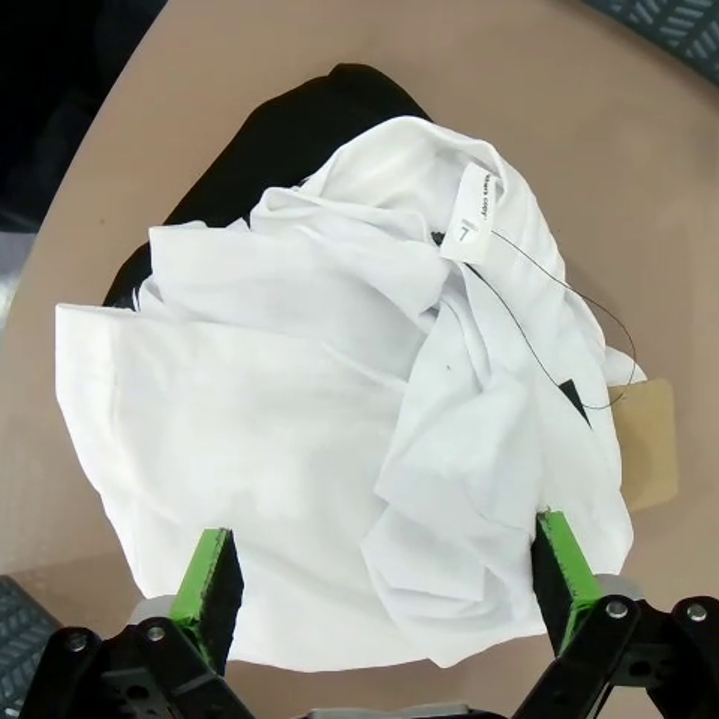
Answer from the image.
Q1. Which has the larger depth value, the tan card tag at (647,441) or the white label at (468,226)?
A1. the tan card tag

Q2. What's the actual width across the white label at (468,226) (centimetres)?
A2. 1.3 cm

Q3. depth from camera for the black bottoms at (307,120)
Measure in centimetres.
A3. 23.1 cm

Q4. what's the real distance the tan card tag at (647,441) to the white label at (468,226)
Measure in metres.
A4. 0.118 m

